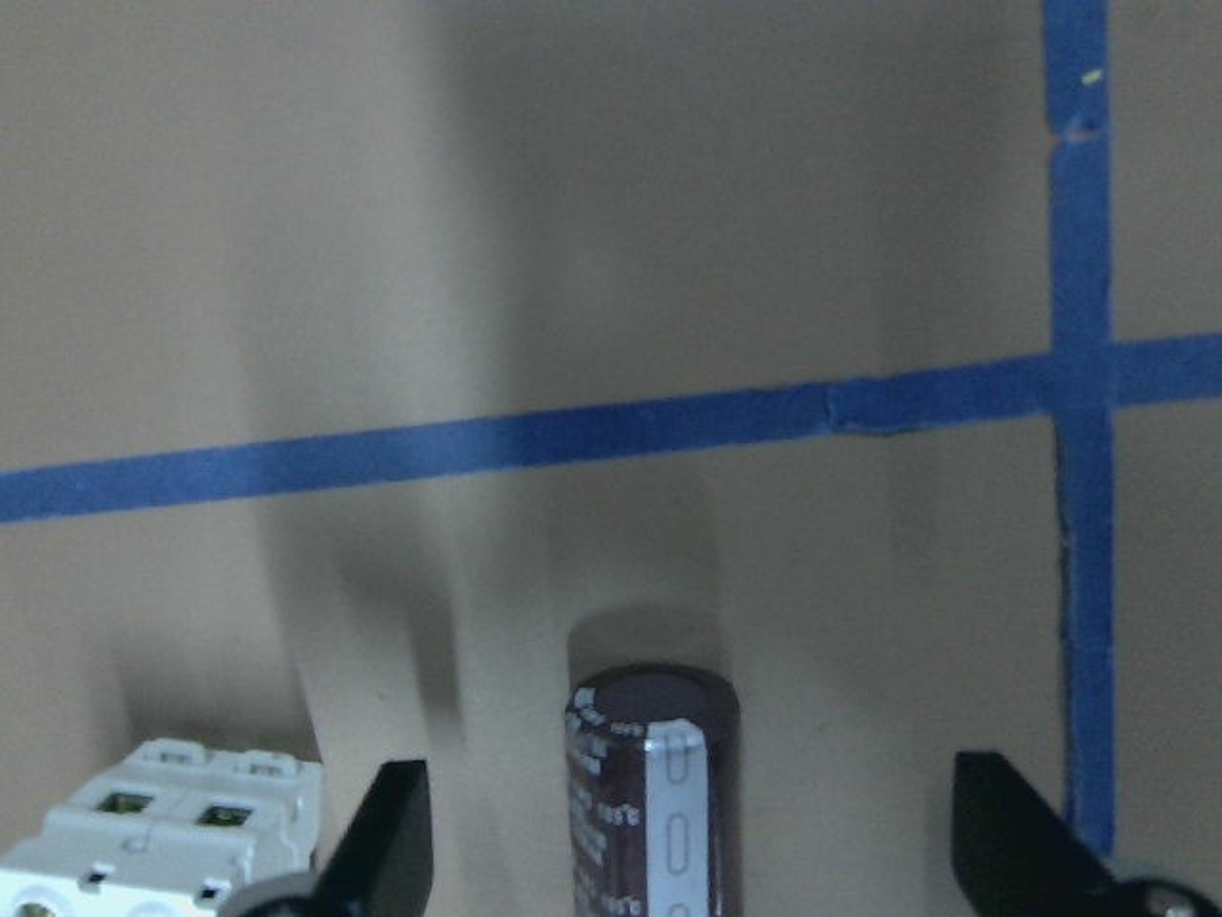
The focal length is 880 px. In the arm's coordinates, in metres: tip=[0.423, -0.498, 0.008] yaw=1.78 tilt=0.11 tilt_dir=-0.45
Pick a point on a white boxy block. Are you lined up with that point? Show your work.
White boxy block: at (155, 831)
Going straight down, the gripper lands at: (684, 778)
Error right in the image ≈ -0.088 m
Error up in the image ≈ 0.000 m
Image right, in the arm's axes = (cos(yaw), sin(yaw)) = (cos(1.78), sin(1.78)) = (-0.208, 0.978)
Image up, in the arm's axes = (-sin(yaw), cos(yaw)) = (-0.978, -0.208)
Move = error right * image right + error up * image up = -0.088 * (-0.208, 0.978) + 0.000 * (-0.978, -0.208) = (0.018, -0.086) m
New position = tip + move = (0.423, -0.498) + (0.018, -0.086) = (0.441, -0.584) m
Distance to move = sqrt(0.018^2 + (-0.086)^2) = 0.088 m
Lined up (within 0.02 m)? 0.088 >= 0.02, so no
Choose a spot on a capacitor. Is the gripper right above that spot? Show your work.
Capacitor: at (650, 784)
Going straight down, the gripper lands at: (684, 778)
Error right in the image ≈ -0.006 m
Error up in the image ≈ 0.010 m
Image right, in the arm's axes = (cos(yaw), sin(yaw)) = (cos(1.78), sin(1.78)) = (-0.208, 0.978)
Image up, in the arm's axes = (-sin(yaw), cos(yaw)) = (-0.978, -0.208)
Move = error right * image right + error up * image up = -0.006 * (-0.208, 0.978) + 0.010 * (-0.978, -0.208) = (-0.009, -0.008) m
New position = tip + move = (0.423, -0.498) + (-0.009, -0.008) = (0.414, -0.506) m
Distance to move = sqrt((-0.009)^2 + (-0.008)^2) = 0.012 m
Lined up (within 0.02 m)? 0.012 < 0.02, so yes
